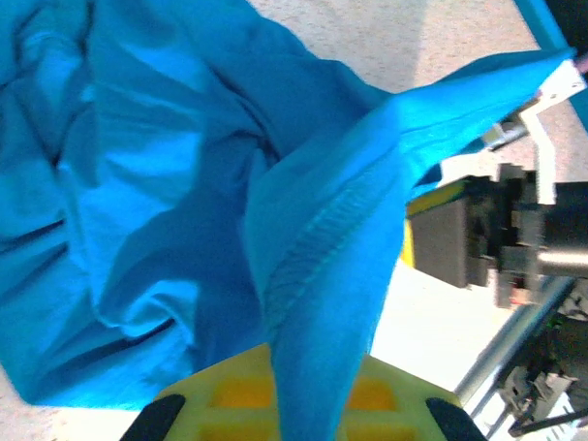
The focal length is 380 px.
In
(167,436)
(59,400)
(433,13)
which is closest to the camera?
(167,436)

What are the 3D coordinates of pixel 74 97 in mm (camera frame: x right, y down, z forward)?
(-149, -83, 255)

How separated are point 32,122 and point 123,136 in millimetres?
58

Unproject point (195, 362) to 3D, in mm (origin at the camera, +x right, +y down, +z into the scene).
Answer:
(-69, 99, 266)

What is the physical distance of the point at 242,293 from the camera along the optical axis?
0.917 feet

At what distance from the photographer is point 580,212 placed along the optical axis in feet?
0.65

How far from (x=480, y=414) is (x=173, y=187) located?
0.37 m

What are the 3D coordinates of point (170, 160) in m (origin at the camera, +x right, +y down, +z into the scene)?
(-0.088, -0.043, 0.271)

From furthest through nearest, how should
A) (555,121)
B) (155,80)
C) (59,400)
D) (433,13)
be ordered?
(555,121), (433,13), (155,80), (59,400)

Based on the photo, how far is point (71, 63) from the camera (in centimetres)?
25.6

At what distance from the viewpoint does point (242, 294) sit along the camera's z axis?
0.916 ft

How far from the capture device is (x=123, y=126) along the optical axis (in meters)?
0.26

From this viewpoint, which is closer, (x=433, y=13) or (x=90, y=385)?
(x=90, y=385)

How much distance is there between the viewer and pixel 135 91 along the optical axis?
26.6 centimetres

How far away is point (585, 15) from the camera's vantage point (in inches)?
19.44

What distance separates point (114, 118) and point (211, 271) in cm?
12.5

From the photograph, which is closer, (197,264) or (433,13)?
(197,264)

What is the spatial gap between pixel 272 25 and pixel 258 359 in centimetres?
32.4

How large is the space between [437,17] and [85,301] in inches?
17.93

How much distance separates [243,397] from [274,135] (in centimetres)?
24.9

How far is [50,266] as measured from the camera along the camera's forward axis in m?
0.25

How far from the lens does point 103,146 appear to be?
0.813 feet
